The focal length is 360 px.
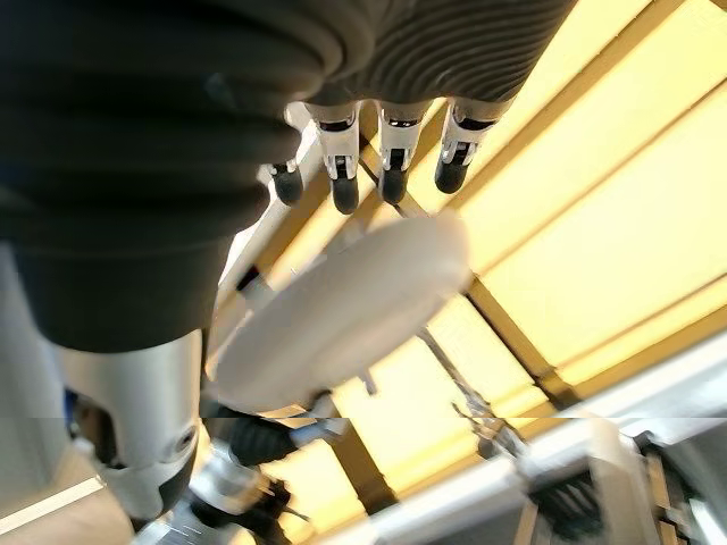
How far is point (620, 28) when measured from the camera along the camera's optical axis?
0.557 meters

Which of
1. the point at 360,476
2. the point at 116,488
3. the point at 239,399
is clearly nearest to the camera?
the point at 116,488

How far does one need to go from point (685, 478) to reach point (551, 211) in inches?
16.82

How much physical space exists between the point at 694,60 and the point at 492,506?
2.451 feet

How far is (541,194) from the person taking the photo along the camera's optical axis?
64.3 cm

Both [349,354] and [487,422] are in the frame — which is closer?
[349,354]

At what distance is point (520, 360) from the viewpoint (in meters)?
0.677

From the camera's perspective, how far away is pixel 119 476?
0.436 ft

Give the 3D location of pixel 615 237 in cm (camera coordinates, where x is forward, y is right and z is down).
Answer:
(58.4, 43.7, -8.5)

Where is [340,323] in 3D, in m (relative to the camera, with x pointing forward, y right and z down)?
(0.214, -0.004, 0.020)

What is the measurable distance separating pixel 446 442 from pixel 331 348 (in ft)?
2.134

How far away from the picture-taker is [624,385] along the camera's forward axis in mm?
533

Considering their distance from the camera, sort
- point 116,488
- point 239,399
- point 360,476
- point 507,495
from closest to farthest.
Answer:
point 116,488, point 239,399, point 507,495, point 360,476

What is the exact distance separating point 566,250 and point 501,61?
64.8cm

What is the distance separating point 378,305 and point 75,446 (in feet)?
0.498

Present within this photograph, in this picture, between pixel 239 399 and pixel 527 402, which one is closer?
pixel 239 399

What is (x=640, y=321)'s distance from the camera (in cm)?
57.1

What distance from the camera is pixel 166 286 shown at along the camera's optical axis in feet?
0.209

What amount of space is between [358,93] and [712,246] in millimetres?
680

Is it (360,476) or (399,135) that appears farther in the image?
(360,476)

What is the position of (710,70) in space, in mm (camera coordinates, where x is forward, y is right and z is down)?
(500, 525, -318)

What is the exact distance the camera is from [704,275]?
521 mm

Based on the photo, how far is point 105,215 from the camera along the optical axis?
0.048 metres
